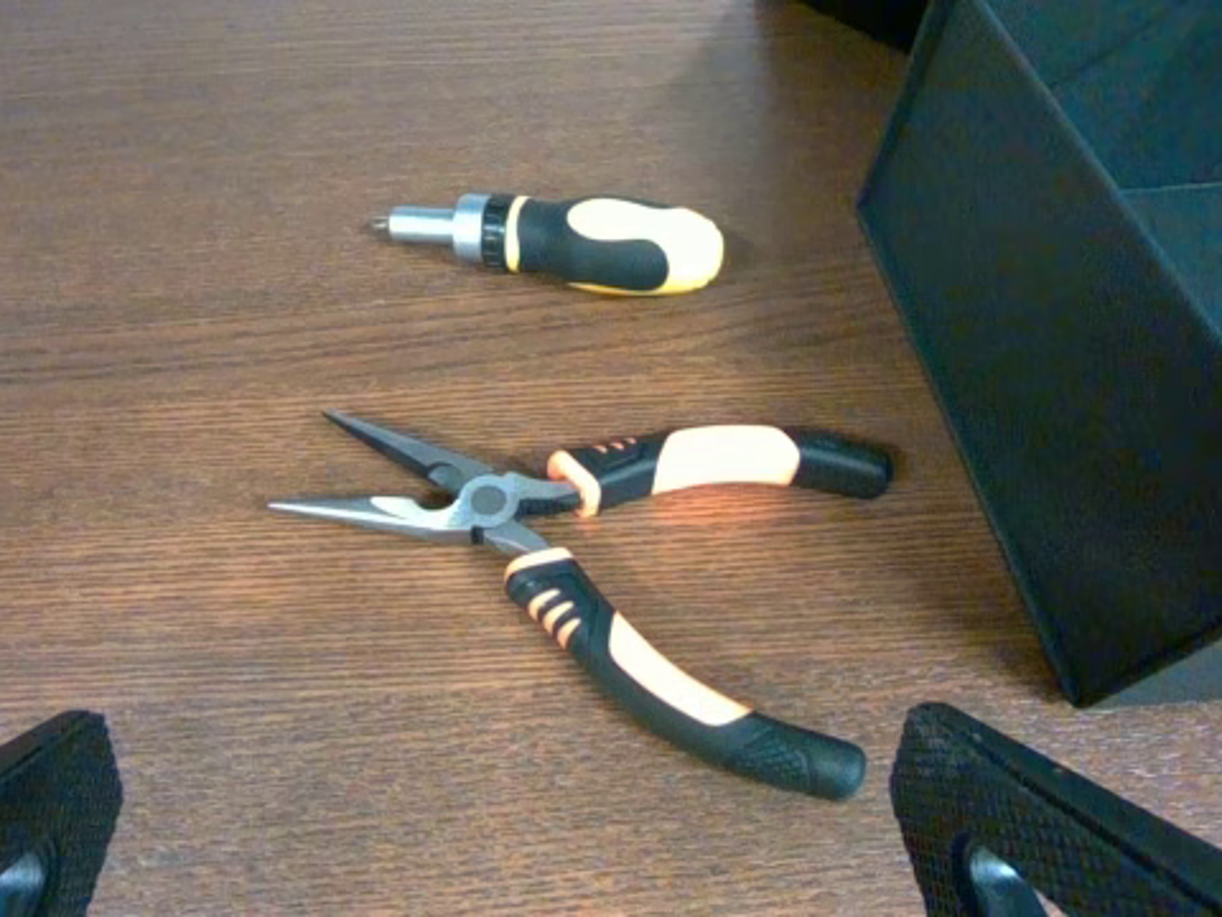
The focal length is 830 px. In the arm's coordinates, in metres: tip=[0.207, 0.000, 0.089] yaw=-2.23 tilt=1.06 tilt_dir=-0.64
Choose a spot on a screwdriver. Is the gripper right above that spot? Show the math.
Screwdriver: at (625, 245)
Where the gripper would land: (523, 880)
Offset right in the image ≈ 0.032 m
Offset up in the image ≈ 0.169 m
Image right, in the arm's axes = (cos(yaw), sin(yaw)) = (cos(-2.23), sin(-2.23)) = (-0.612, -0.790)
Image up, in the arm's axes = (-sin(yaw), cos(yaw)) = (0.790, -0.612)
Move = offset right × image right + offset up × image up = 0.032 × (-0.612, -0.790) + 0.169 × (0.790, -0.612) = (0.114, -0.129) m
New position = tip + move = (0.207, 0.000) + (0.114, -0.129) = (0.321, -0.129) m
Distance to move = √(0.114² + (-0.129)²) = 0.172 m
Lined up (within 0.02 m)? 0.172 ≥ 0.02, so no
